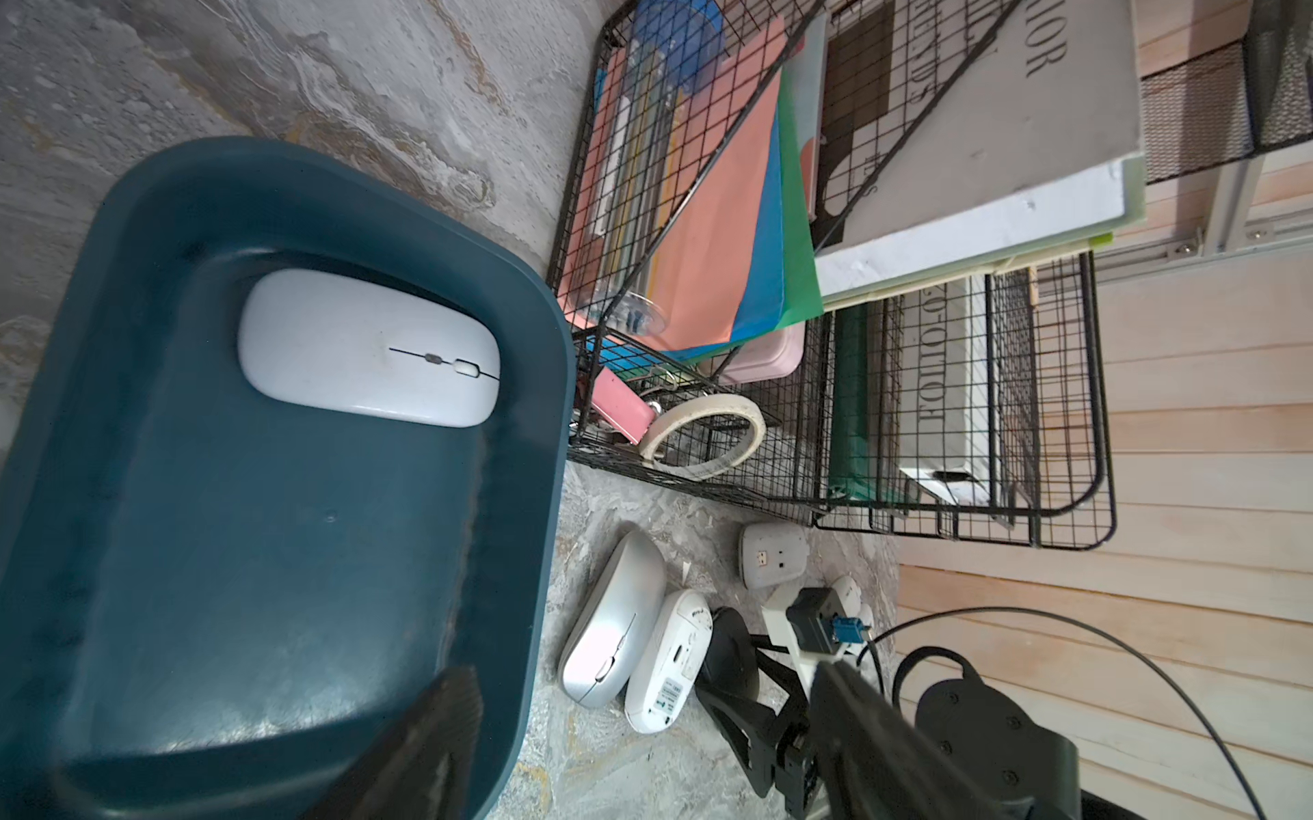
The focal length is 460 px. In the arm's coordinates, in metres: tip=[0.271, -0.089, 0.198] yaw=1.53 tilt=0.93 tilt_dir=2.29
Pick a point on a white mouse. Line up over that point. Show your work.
White mouse: pixel (349, 346)
Going straight down, the gripper lands at: (382, 562)
Error right in the image ≈ -0.026 m
Error up in the image ≈ 0.092 m
Image right, in the arm's axes = (cos(yaw), sin(yaw)) = (cos(1.53), sin(1.53)) = (0.041, 0.999)
Image up, in the arm's axes = (-sin(yaw), cos(yaw)) = (-0.999, 0.041)
Move = error right × image right + error up × image up = -0.026 × (0.041, 0.999) + 0.092 × (-0.999, 0.041) = (-0.093, -0.022) m
Target = tip + move = (0.271, -0.089) + (-0.093, -0.022) = (0.178, -0.111) m
Distance to move = √((-0.093)² + (-0.022)²) = 0.096 m
Lined up before the move (within 0.02 m)? 0.096 ≥ 0.02, so no
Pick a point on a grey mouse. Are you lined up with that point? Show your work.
Grey mouse: pixel (617, 622)
Going straight down, the gripper lands at: (382, 562)
Error right in the image ≈ 0.135 m
Error up in the image ≈ -0.050 m
Image right, in the arm's axes = (cos(yaw), sin(yaw)) = (cos(1.53), sin(1.53)) = (0.041, 0.999)
Image up, in the arm's axes = (-sin(yaw), cos(yaw)) = (-0.999, 0.041)
Move = error right × image right + error up × image up = 0.135 × (0.041, 0.999) + (-0.050) × (-0.999, 0.041) = (0.055, 0.133) m
Target = tip + move = (0.271, -0.089) + (0.055, 0.133) = (0.326, 0.044) m
Distance to move = √(0.055² + 0.133²) = 0.144 m
Lined up (within 0.02 m)? 0.144 ≥ 0.02, so no
